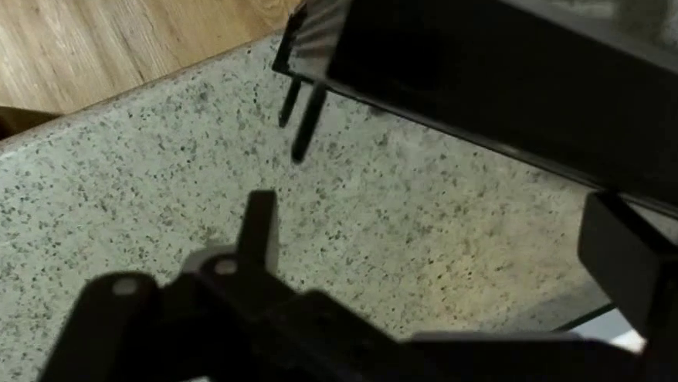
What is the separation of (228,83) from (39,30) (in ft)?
3.13

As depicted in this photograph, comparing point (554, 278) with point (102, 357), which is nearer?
point (102, 357)

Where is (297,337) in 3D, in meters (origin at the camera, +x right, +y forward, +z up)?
(-0.006, 0.089, -0.023)

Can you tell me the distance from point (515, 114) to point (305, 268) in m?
0.32

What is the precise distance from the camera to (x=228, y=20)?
118.3 cm

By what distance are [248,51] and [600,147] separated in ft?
0.96

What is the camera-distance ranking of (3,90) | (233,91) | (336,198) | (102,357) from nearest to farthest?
(102,357), (233,91), (336,198), (3,90)

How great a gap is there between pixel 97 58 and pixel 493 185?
99.6 cm

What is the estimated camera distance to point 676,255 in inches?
5.07

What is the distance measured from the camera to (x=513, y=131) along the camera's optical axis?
121mm

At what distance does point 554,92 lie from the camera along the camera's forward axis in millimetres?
117

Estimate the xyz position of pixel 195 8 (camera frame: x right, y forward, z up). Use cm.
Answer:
(-30.2, 116.7, 38.5)

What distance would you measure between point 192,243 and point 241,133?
0.09 metres

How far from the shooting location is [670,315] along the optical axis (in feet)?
0.32

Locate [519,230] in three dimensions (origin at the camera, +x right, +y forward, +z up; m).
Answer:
(0.138, 0.440, -0.030)

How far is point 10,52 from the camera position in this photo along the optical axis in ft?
3.71

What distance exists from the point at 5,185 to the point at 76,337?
0.33m

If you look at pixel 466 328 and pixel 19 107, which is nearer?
pixel 466 328

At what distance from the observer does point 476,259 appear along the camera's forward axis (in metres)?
0.44

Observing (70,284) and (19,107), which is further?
(19,107)

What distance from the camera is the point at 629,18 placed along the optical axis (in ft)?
1.36

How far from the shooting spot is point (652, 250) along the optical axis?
0.13m

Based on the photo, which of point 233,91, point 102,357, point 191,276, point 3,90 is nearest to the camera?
point 102,357
